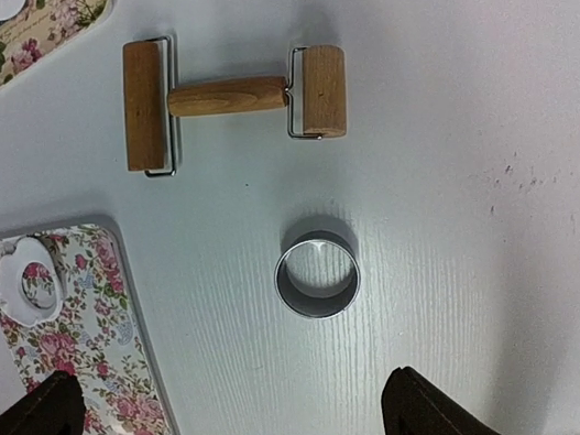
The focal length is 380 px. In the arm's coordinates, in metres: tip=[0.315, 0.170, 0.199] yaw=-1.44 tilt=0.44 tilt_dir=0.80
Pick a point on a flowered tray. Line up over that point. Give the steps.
Flowered tray: at (94, 344)
Going straight down, the gripper lands at: (311, 239)
Offset right in the image ≈ -0.218 m
Offset up in the image ≈ -0.131 m
Image right, in the arm's axes = (cos(yaw), sin(yaw)) = (cos(-1.44), sin(-1.44)) = (0.130, -0.991)
Image up, in the arm's axes = (-sin(yaw), cos(yaw)) = (0.991, 0.130)
Move = offset right × image right + offset up × image up = -0.218 × (0.130, -0.991) + (-0.131) × (0.991, 0.130) = (-0.158, 0.199) m
Goal = tip + move = (0.315, 0.170) + (-0.158, 0.199) = (0.157, 0.369) m
Distance to move = √((-0.158)² + 0.199²) = 0.254 m
Lined up before moving (within 0.02 m)? 0.254 ≥ 0.02, so no
